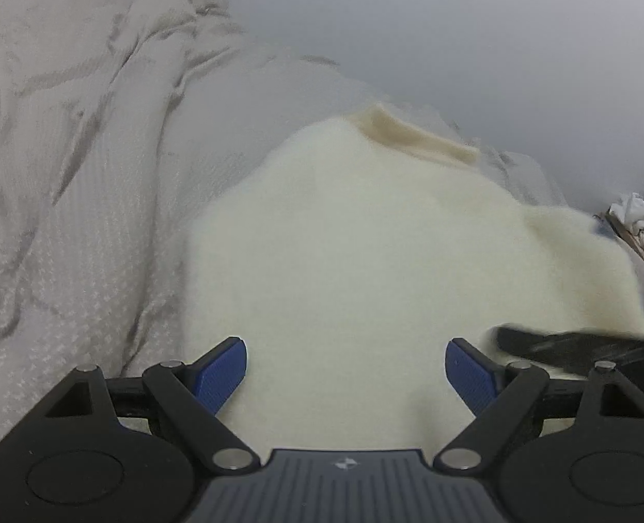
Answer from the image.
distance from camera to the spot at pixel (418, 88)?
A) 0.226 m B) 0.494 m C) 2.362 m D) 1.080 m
D
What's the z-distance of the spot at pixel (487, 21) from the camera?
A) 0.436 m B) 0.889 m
B
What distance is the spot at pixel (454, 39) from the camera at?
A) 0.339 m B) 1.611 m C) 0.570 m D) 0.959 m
D
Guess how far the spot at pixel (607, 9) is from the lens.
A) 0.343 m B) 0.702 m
B
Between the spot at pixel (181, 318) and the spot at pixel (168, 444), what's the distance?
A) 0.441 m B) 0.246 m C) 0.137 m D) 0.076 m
C
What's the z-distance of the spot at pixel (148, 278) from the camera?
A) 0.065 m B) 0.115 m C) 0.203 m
C
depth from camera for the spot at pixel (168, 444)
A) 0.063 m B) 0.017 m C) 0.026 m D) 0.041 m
A
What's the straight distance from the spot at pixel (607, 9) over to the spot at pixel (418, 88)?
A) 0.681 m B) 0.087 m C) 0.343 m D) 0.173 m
A
